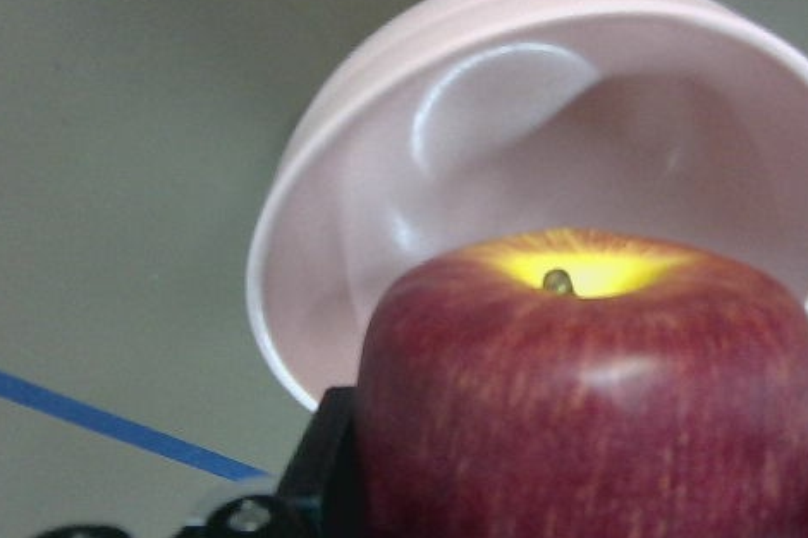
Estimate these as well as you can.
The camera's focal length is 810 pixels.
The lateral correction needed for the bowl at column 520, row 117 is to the left.
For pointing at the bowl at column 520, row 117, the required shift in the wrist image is up.
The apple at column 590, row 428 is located 53 mm from the end effector's fingertips.
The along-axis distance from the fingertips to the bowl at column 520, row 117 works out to 52 mm.
